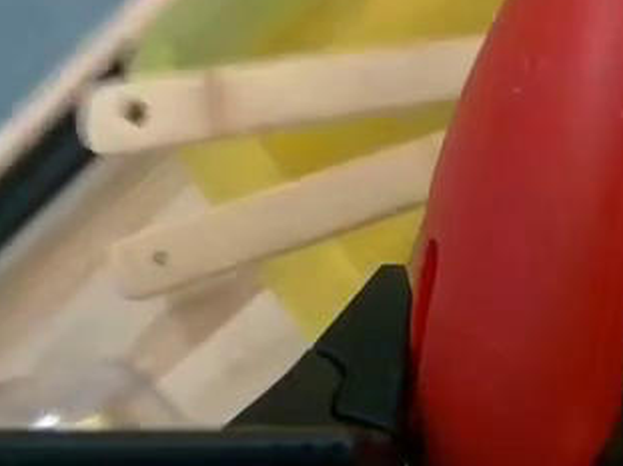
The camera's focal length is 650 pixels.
<question>Tell me whether the spot at pixel (233, 149) is closer to the camera than the spot at pixel (381, 303). (Y/N)</question>
<answer>N.</answer>
<question>Tell me whether the spot at pixel (87, 223) is closer to the camera than the spot at pixel (437, 357). (Y/N)</question>
<answer>N.</answer>
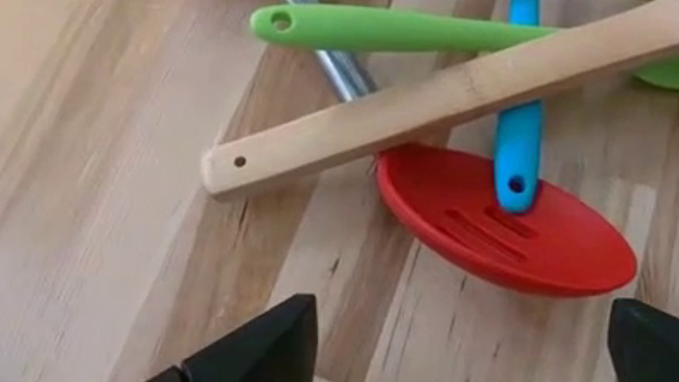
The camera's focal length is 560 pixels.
<question>Tell me whether the spot at pixel (50, 102) is closer to the camera than the spot at pixel (454, 188). (Y/N)</question>
<answer>N.</answer>
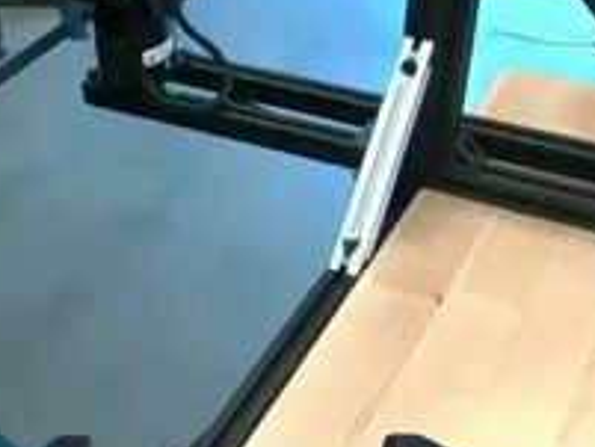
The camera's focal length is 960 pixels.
<question>Tell me whether the spot at pixel (475, 368) is closer to the camera than the spot at pixel (282, 211). (Y/N)</question>
<answer>Y.</answer>
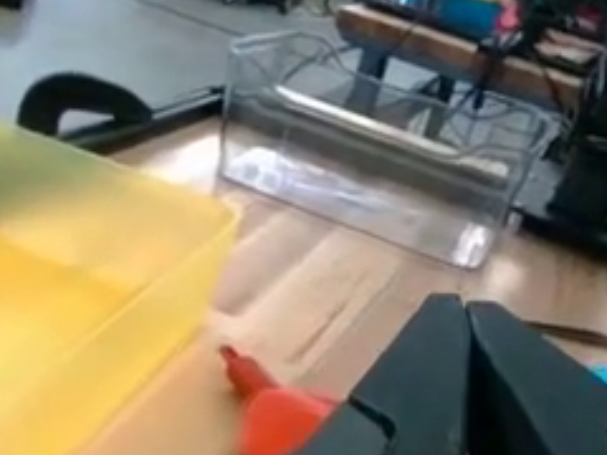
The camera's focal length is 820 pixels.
<question>Tell me whether the spot at pixel (153, 79) is closer to the camera than the spot at pixel (582, 360). (Y/N)</question>
<answer>N.</answer>
